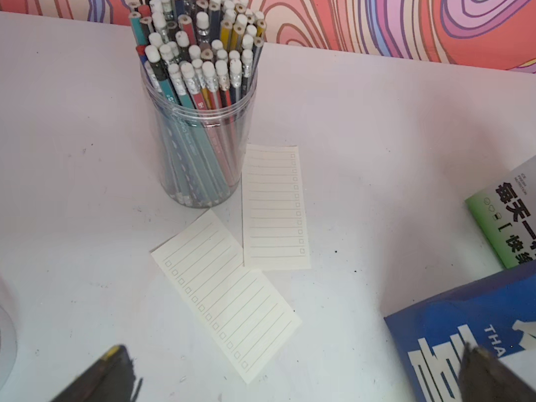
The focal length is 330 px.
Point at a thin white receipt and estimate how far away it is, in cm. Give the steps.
Pixel: (229, 294)
Opposite edges: (181, 232), (274, 353)
Size in the image = √((274 - 181)² + (353 - 232)²) = 153 px
Actual size ≈ 13.9 cm
Depth = focal length × actual size / size in the image = 330 × 13.9 / 153 = 30.0 cm
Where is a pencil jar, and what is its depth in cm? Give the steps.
Pixel: (199, 138)
Opposite edges: (152, 134), (246, 143)
Size in the image = √((246 - 152)² + (143 - 134)²) = 94 px
Actual size ≈ 7.7 cm
Depth = focal length × actual size / size in the image = 330 × 7.7 / 94 = 27.0 cm
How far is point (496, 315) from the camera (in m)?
0.224
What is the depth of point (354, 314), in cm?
33.7
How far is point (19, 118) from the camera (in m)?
0.348
